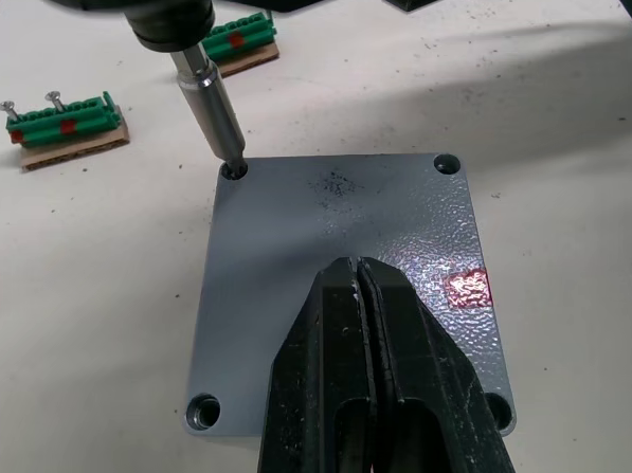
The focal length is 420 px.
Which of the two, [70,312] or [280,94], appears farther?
[280,94]

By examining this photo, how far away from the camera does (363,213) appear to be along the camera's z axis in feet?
0.370

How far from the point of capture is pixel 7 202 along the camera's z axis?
0.191 meters

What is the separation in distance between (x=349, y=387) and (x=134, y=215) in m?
0.153

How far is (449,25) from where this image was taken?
23.9 cm

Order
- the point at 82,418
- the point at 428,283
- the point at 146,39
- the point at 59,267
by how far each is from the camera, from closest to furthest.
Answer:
the point at 146,39
the point at 428,283
the point at 82,418
the point at 59,267

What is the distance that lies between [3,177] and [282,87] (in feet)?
0.472

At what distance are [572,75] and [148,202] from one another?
0.222m

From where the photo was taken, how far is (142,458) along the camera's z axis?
0.135 m

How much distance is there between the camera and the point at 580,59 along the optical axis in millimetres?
220

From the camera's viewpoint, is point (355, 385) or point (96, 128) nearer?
point (355, 385)

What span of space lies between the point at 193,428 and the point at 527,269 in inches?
5.33

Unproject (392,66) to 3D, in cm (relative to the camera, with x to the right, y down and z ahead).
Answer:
(4.1, -9.2, 22.4)

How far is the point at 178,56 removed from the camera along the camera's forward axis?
0.086 metres

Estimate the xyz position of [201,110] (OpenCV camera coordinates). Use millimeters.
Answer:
(-27, -29, 97)

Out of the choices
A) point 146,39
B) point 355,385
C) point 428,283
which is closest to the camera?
point 355,385

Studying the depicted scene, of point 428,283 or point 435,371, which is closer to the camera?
point 435,371

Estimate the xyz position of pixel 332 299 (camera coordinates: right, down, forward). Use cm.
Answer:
(0.3, 1.2, 8.1)

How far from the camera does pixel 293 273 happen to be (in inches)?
4.11

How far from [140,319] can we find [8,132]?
115mm

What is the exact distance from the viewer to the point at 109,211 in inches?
7.31

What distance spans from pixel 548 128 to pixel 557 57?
5.4 cm

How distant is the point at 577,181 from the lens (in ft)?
0.597
